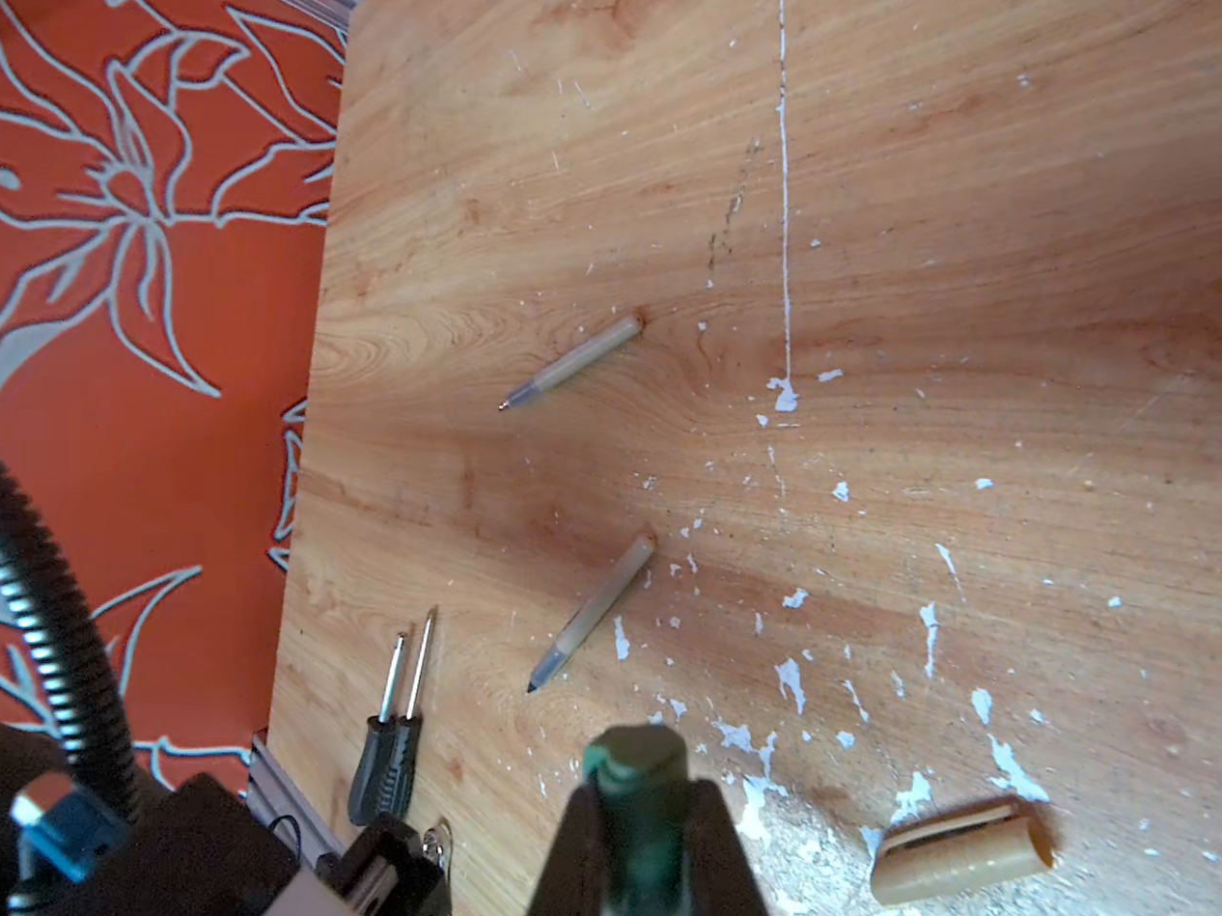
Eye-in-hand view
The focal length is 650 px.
Q: Flicking between left and right images of a stereo camera here, which would appear to jump more: the green pen cap near (x=636, y=756) or the beige cap near (x=959, y=852)?
(A) the beige cap (B) the green pen cap
A: B
Q: Counting objects from the left edge of the photo, would the beige cap near (x=959, y=852) be counted before the green pen cap near (x=636, y=756)?
(A) yes (B) no
A: B
Q: Would the green pen cap near (x=636, y=756) need a longer hook than the beige cap near (x=959, y=852) to pull it in to the camera?
(A) no (B) yes
A: A
Q: If the beige cap near (x=959, y=852) started tipping sideways toward the green pen cap near (x=636, y=756), which side of the beige cap near (x=959, y=852), right or left as the camera sees it, would need a brace?
(A) right (B) left
A: B
